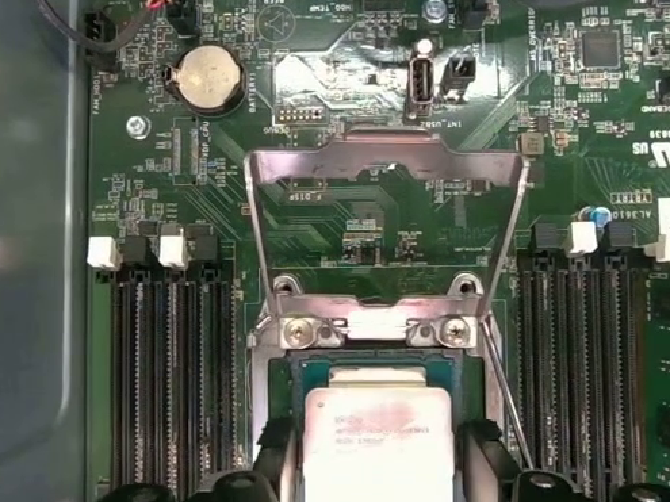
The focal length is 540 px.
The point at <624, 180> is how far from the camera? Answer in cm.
I'd estimate 16.2 centimetres.

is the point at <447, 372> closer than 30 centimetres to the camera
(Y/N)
Y

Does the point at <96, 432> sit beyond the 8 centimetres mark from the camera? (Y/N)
Y

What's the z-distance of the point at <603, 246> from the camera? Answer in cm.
Approximately 15.0 centimetres.

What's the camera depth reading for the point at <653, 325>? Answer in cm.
The camera is 15.0 centimetres from the point at <653, 325>.

